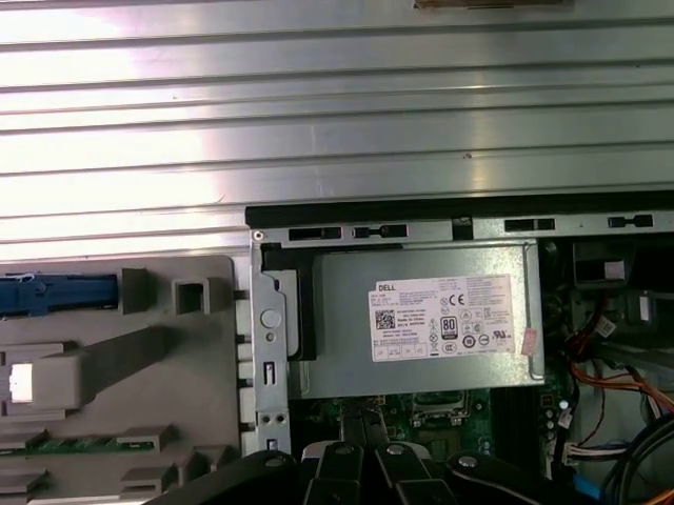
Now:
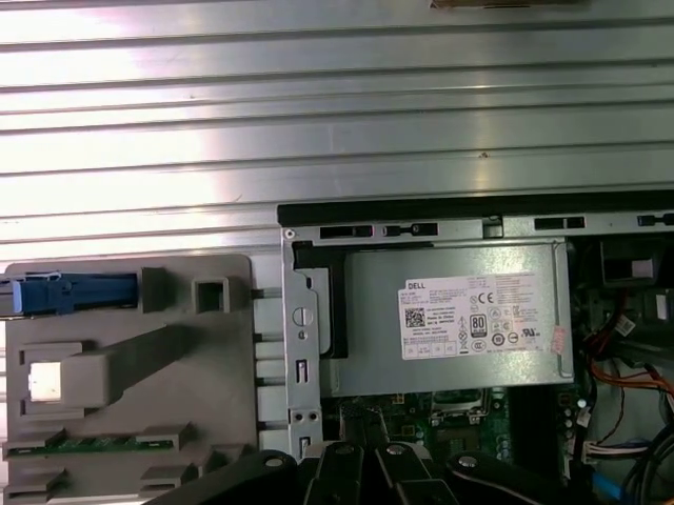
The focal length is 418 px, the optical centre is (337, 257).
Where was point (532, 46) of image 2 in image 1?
[515, 47]
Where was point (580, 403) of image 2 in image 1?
[562, 404]
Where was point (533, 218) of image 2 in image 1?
[503, 219]
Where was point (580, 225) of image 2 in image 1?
[551, 227]
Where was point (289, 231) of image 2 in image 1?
[257, 233]
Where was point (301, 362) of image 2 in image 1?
[269, 364]
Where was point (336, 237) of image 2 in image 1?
[305, 239]
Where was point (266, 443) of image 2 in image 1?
[247, 444]
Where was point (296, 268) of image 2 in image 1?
[264, 270]
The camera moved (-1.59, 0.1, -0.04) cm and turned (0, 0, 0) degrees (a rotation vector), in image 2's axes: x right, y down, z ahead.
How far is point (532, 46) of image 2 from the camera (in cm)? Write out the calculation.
Same point in image 1: (515, 47)
Lens distortion: small
With the camera's turn undone = (515, 47) rotated by (0, 0, 0) degrees = (515, 47)
Shift in x = 515 - 532 = -17 px
Pixels from centre = 515 - 337 = 178 px
Depth = (focal length * move right - pixels from centre * move ahead) / shift = (418 * (-1.59) - 178 * (-0.04)) / (-17) = (-664.62 - (-7.12)) / (-17) = -657.5 / (-17) = 38.7 cm
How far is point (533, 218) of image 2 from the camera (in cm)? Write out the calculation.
Same point in image 1: (503, 219)
Lens distortion: small
With the camera's turn undone = (503, 219) rotated by (0, 0, 0) degrees = (503, 219)
Shift in x = 503 - 533 = -30 px
Pixels from centre = 503 - 337 = 166 px
Depth = (focal length * move right - pixels from centre * move ahead) / shift = (418 * (-1.59) - 166 * (-0.04)) / (-30) = (-664.62 - (-6.64)) / (-30) = -657.98 / (-30) = 21.9 cm
